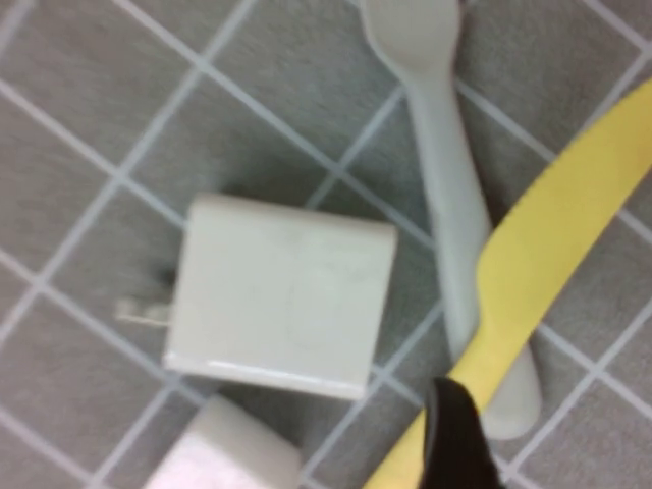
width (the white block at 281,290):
5 centimeters
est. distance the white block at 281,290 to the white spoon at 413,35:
9 centimeters
